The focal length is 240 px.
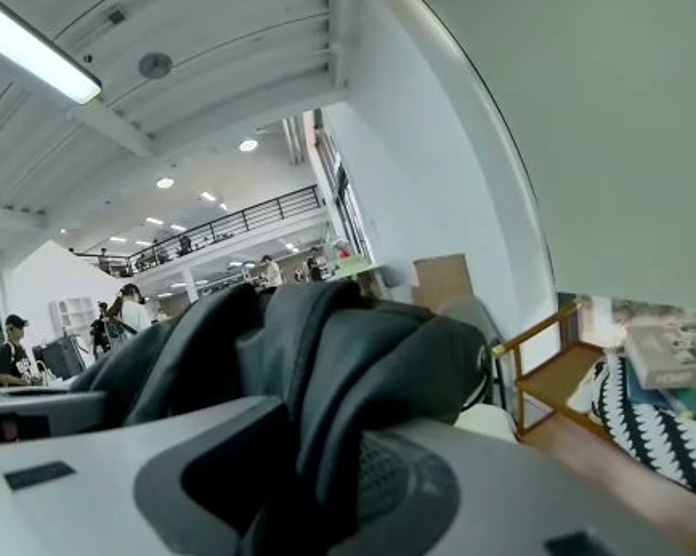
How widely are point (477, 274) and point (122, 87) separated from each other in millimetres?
2618

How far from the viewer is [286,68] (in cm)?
163.6

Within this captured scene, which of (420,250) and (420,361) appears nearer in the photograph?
(420,361)

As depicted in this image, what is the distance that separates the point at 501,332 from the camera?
1116 millimetres

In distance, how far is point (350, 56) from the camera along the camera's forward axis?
5.026 feet

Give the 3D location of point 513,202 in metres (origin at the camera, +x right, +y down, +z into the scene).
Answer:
(0.701, -0.307, 0.924)

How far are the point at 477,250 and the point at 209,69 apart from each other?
2178mm

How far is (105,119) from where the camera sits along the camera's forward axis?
3.446ft

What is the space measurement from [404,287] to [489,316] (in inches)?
39.52

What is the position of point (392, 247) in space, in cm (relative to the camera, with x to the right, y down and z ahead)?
(44.8, -30.6, 245.9)

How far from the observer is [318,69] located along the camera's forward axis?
1796 mm

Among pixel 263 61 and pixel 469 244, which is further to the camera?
pixel 263 61

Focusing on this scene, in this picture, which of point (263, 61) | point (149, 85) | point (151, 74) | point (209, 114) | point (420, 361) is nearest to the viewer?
point (420, 361)

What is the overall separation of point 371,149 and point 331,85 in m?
0.704

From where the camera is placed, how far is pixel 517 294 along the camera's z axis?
0.944 m

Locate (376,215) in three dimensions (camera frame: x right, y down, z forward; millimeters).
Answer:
(316, -679, 2625)

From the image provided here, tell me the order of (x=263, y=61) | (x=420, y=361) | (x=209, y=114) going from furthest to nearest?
(x=209, y=114) > (x=263, y=61) > (x=420, y=361)

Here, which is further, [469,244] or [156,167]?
[156,167]

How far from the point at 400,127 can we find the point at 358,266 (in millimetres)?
1342

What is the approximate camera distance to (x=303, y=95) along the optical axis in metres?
1.832

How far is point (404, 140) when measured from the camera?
142.8 centimetres

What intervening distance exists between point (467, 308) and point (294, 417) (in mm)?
1367

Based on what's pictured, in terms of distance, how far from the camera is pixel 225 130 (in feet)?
5.826
